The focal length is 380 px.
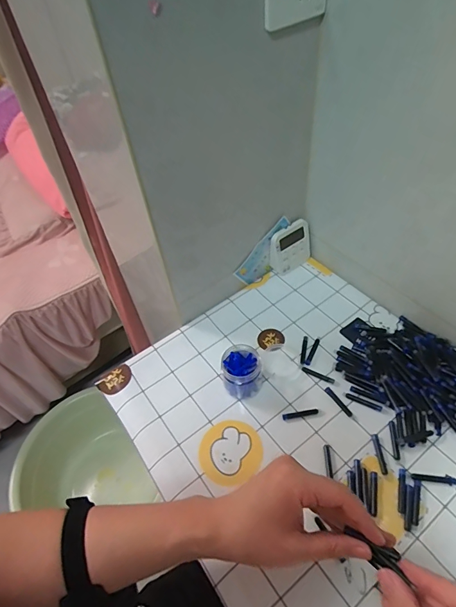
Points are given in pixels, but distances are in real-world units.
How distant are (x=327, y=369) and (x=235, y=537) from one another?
27.5 centimetres

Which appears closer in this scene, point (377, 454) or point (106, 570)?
point (106, 570)

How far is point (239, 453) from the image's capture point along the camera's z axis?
0.466 meters

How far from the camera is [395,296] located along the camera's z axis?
1.896 feet

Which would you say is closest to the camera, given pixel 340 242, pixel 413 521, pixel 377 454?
pixel 413 521

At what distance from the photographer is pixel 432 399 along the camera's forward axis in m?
0.480

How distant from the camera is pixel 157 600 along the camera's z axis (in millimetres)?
523

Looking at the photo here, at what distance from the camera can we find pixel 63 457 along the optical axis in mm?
1151

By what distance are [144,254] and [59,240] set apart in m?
0.267

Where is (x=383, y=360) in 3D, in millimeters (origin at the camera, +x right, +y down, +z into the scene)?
(215, 78, 522)

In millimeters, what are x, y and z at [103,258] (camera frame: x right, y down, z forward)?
(-284, -104, 865)

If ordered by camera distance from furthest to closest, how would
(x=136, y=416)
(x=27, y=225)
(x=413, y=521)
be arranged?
(x=27, y=225)
(x=136, y=416)
(x=413, y=521)

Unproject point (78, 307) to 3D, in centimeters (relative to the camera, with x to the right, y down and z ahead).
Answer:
(-40.4, 1.1, 101.8)

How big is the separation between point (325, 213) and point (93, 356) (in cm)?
85.2

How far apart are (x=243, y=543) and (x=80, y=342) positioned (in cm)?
90.0

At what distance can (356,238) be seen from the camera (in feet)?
1.928

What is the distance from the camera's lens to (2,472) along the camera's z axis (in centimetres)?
119.6

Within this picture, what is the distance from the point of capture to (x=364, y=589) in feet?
1.224

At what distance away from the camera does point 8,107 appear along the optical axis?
4.267ft

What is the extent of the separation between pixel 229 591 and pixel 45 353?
2.688ft

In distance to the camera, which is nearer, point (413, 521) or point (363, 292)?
point (413, 521)

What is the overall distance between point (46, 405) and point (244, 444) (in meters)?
0.906
